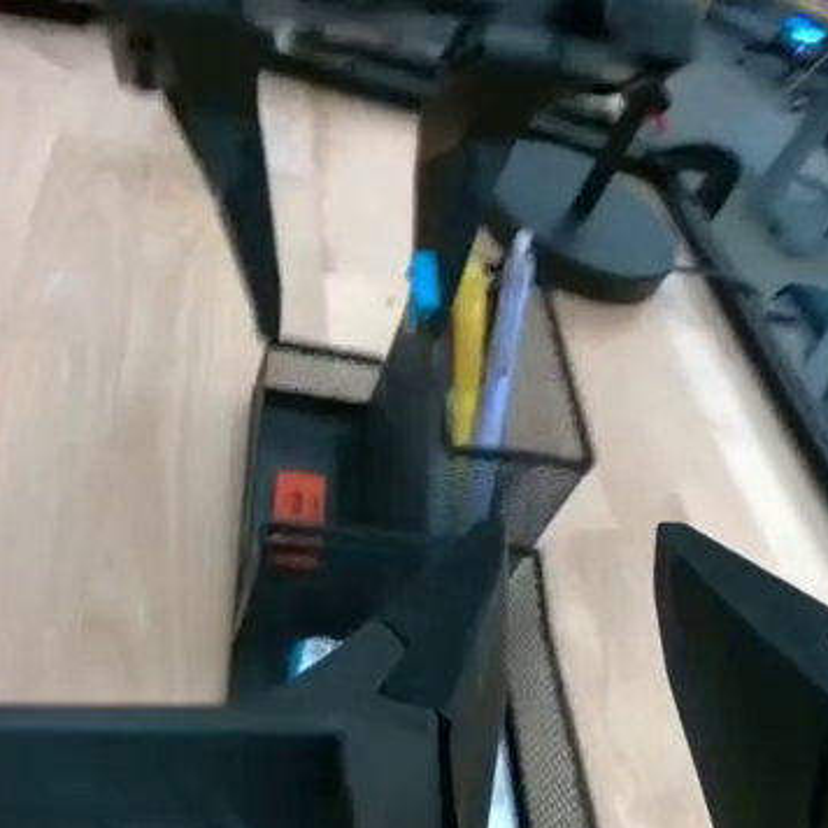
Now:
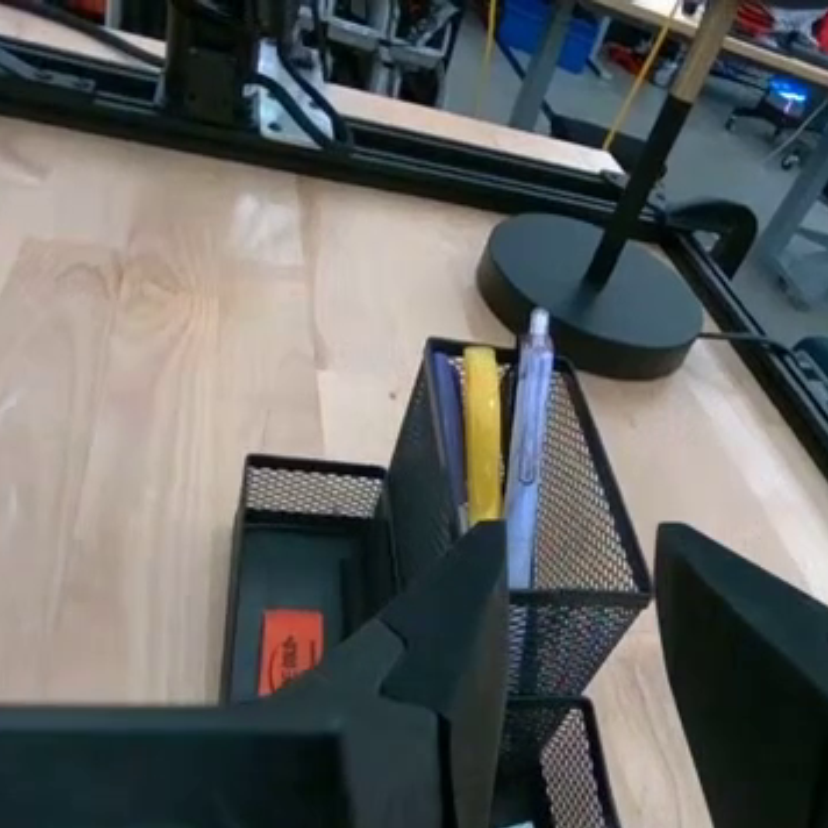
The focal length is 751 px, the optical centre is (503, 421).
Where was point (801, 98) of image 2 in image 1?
[815, 39]
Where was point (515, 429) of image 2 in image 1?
[495, 329]
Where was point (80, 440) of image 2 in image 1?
[118, 318]
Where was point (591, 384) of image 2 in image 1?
[567, 302]
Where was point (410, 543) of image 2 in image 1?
[403, 419]
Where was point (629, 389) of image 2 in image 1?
[601, 311]
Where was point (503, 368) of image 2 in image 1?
[489, 279]
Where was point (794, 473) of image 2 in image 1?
[744, 399]
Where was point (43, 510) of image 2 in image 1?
[89, 374]
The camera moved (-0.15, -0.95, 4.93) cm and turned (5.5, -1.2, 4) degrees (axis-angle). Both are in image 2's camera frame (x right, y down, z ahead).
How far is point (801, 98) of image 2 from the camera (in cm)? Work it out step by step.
Same point in image 1: (815, 39)
Lens distortion: small
With the camera's turn undone = (815, 39) rotated by (-5.5, 1.2, -4) degrees = (795, 103)
Parallax in x = 795 − 801 = -6 px, too small to triangulate
Depth by eye ≈ 383.3 cm
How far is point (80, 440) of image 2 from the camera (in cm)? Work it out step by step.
Same point in image 1: (118, 318)
Lens distortion: small
With the camera's turn undone = (118, 318) rotated by (-5.5, 1.2, -4) degrees = (137, 417)
Parallax in x = 137 − 80 = 57 px
Pixels from centre = 137 − 503 = -366 px
Depth = (focal length × move right − pixels from centre × move ahead) / parallax = (751 × (-0.15) − (-366) × 4.93) / 57 = (-112.65 − (-1804.38)) / 57 = 1691.73 / 57 = 29.7 cm
